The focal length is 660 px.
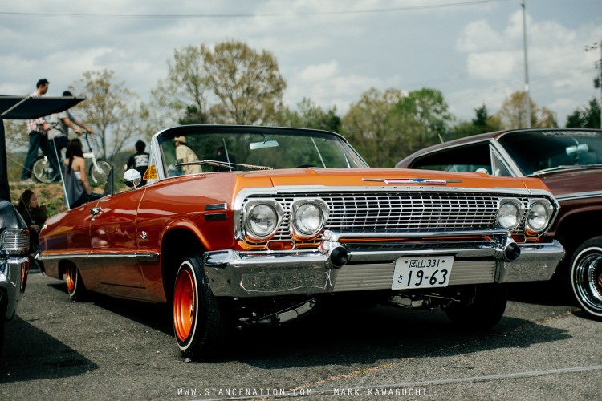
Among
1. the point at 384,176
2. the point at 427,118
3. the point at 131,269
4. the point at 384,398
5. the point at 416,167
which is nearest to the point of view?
the point at 384,398

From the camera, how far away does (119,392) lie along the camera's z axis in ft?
10.7

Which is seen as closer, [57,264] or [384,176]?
[384,176]

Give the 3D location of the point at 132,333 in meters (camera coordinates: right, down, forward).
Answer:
(-1.25, 0.98, 4.90)

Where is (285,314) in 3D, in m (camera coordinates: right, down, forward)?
(-0.09, 0.66, 3.80)

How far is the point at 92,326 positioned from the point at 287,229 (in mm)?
2429

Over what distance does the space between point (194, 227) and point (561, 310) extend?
3.34 meters

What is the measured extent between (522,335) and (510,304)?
145 centimetres

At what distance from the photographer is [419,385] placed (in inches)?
129

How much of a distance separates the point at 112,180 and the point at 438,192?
9.59 ft

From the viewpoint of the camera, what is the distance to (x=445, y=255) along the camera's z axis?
150 inches

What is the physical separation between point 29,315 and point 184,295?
7.56ft

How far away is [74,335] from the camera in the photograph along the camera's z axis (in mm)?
4824

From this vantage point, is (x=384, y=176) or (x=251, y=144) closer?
(x=384, y=176)

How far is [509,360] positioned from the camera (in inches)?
148

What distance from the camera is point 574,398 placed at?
2990 millimetres

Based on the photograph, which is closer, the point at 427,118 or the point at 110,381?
the point at 110,381

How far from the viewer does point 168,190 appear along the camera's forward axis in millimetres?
4238

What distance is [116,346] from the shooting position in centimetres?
444

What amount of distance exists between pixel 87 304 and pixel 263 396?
3845 mm

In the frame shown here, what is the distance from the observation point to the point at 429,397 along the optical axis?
10.1 feet

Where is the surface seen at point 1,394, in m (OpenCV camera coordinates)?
(-1.47, 0.95, 3.24)

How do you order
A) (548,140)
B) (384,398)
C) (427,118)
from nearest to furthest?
1. (384,398)
2. (548,140)
3. (427,118)
